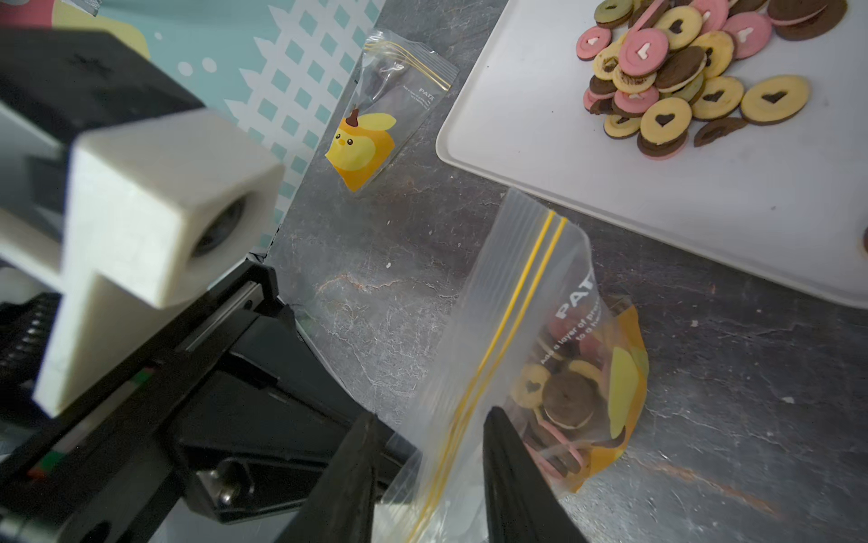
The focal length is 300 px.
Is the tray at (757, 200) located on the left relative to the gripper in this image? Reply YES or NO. NO
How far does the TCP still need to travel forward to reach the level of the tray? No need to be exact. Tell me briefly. 14 cm ahead.
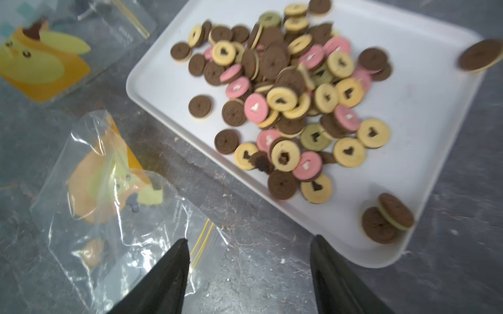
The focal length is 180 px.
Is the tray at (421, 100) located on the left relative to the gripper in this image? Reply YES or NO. NO
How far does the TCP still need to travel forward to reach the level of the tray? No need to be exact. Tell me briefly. 14 cm ahead.
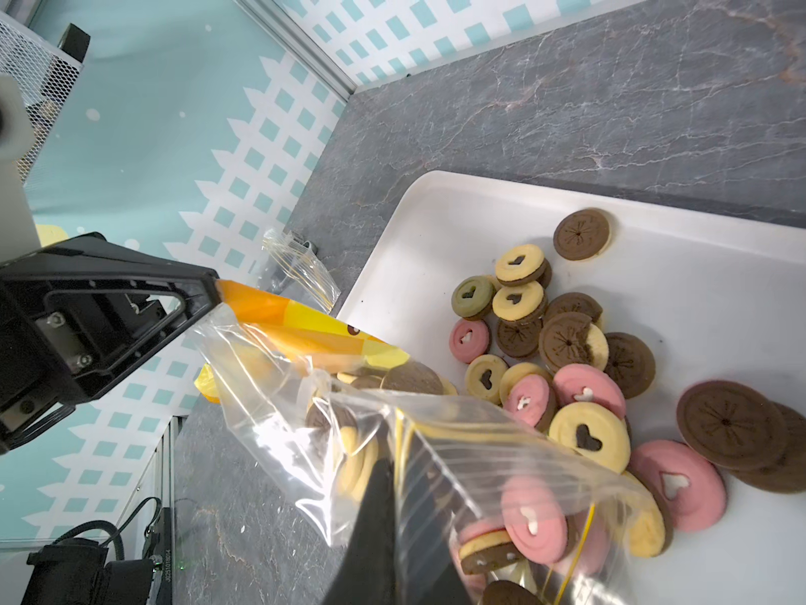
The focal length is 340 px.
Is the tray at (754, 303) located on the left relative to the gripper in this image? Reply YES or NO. NO
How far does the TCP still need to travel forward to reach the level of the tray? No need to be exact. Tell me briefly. 7 cm ahead.
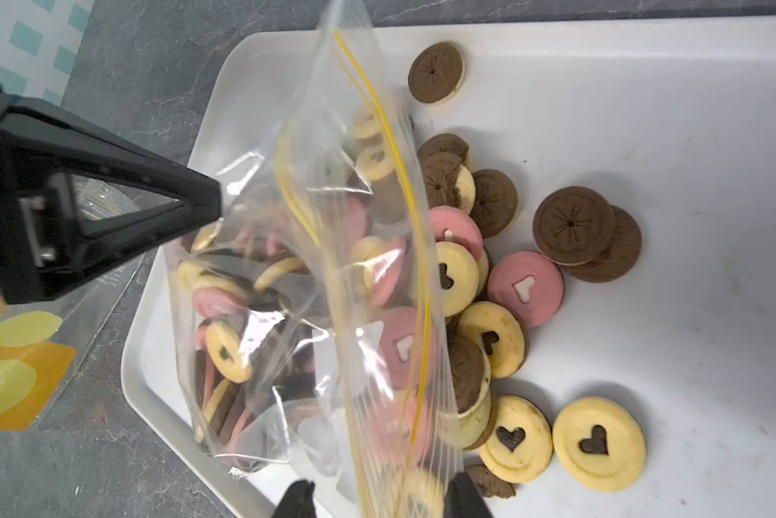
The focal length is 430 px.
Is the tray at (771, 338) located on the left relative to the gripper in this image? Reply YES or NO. NO
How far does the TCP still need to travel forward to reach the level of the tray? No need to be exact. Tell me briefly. 6 cm ahead.
